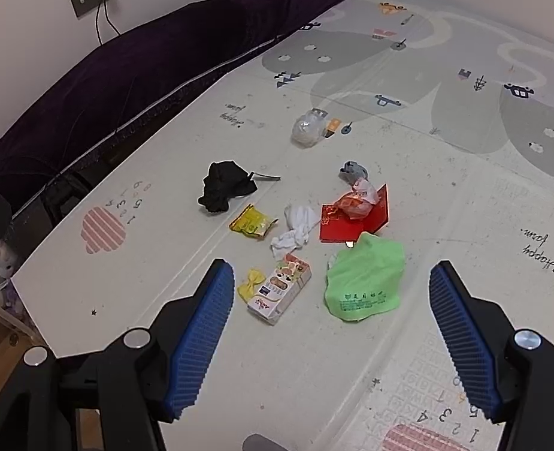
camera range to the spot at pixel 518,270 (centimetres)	58.6
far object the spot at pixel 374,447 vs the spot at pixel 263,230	spot at pixel 263,230
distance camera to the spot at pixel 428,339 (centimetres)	56.0
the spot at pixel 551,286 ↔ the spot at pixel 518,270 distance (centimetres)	7.8
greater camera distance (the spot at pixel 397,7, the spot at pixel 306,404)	spot at pixel 397,7
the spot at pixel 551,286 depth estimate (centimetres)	55.2
